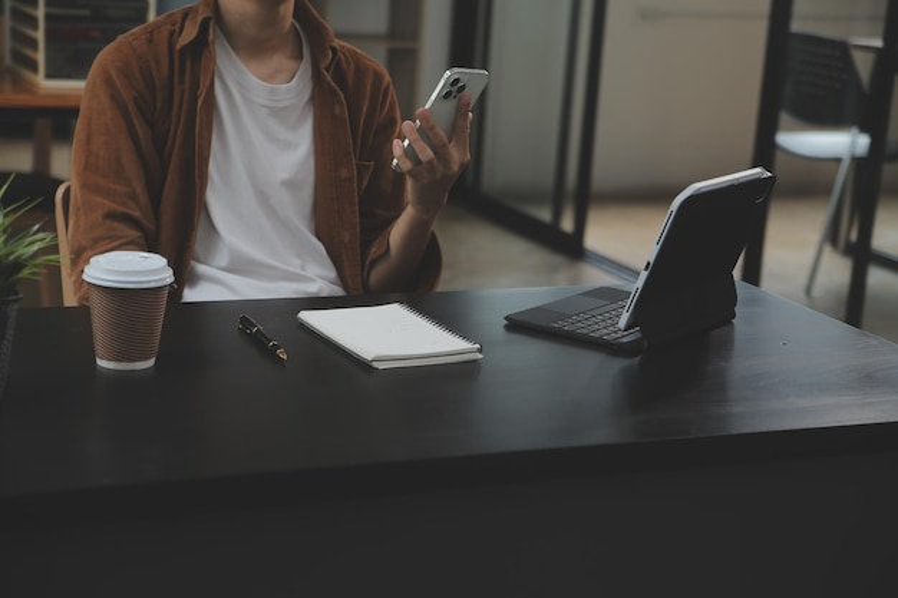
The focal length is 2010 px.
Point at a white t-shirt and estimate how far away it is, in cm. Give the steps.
Location: (258, 192)
Opposite edges: (218, 32), (261, 296)
Size in the image = sqrt((261 - 218)**2 + (296 - 32)**2) = 267 px
Real size ~ 34.4 cm
Depth = focal length * real size / size in the image = 2010 * 34.4 / 267 = 259.0 cm
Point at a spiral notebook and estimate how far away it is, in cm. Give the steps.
Location: (390, 336)
Opposite edges: (297, 317), (482, 354)
Size in the image = sqrt((482 - 297)**2 + (354 - 317)**2) = 189 px
Real size ~ 20.4 cm
Depth = focal length * real size / size in the image = 2010 * 20.4 / 189 = 217.0 cm
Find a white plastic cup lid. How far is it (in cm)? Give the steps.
Location: (128, 270)
Opposite edges: (85, 268), (172, 273)
Size in the image = sqrt((172 - 85)**2 + (273 - 268)**2) = 87 px
Real size ~ 8.8 cm
Depth = focal length * real size / size in the image = 2010 * 8.8 / 87 = 203.3 cm
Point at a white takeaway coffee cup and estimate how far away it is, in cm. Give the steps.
Location: (128, 307)
Opposite edges: (125, 369), (129, 251)
Size in the image = sqrt((129 - 125)**2 + (369 - 251)**2) = 118 px
Real size ~ 11.8 cm
Depth = focal length * real size / size in the image = 2010 * 11.8 / 118 = 201.0 cm
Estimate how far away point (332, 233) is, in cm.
262.5
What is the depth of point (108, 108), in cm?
249.6
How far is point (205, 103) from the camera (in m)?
2.532
